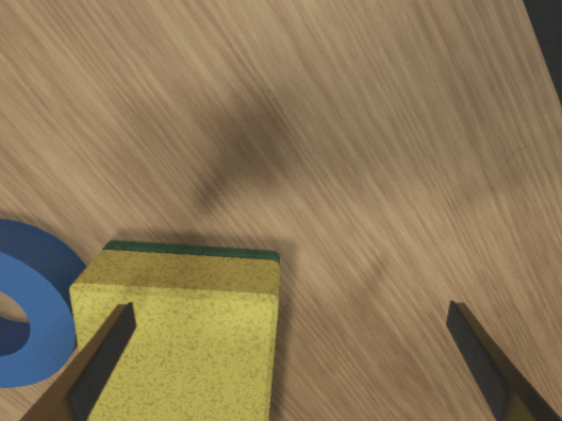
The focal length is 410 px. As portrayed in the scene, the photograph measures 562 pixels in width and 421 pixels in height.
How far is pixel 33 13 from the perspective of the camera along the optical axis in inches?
4.98

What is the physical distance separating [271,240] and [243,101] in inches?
2.10

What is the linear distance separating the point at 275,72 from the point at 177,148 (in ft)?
0.140

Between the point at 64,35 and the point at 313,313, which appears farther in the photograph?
the point at 313,313

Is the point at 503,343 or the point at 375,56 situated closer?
the point at 375,56

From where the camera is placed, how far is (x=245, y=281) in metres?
0.139

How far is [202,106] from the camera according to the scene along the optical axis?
0.449ft

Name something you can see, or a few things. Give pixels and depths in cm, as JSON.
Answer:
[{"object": "sponge", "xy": [183, 348], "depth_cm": 14.0}]

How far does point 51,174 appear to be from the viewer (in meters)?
0.148

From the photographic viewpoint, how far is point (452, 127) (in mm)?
138

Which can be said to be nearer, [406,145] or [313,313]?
[406,145]

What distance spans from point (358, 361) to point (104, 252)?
4.54 inches

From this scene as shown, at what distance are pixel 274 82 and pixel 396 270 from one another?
0.087m

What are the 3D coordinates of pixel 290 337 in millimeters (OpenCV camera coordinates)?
(4, 55, 177)

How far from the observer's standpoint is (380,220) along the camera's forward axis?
153mm

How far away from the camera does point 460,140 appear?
14.0 cm

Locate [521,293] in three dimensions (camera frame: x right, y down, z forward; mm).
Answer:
(100, 35, 166)

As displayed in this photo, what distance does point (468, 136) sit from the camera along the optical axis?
0.139 metres
